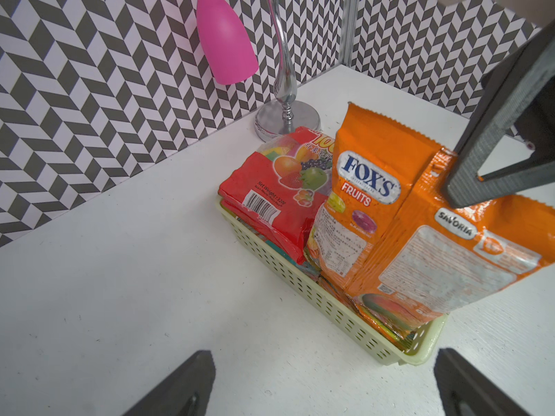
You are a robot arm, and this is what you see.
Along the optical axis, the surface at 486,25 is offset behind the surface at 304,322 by 0.21m.
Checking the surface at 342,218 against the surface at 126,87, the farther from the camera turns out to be the surface at 126,87.
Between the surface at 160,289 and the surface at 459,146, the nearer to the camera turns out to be the surface at 459,146.
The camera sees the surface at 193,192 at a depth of 0.45m.
